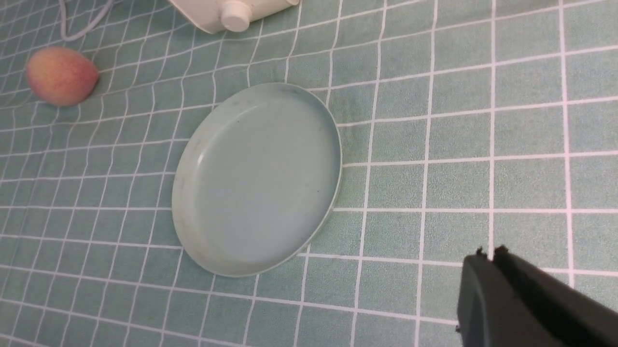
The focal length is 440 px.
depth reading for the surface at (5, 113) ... 715 mm
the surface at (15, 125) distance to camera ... 698 mm
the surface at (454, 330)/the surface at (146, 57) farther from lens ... the surface at (146, 57)
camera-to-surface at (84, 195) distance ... 553 mm
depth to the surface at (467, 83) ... 356 mm
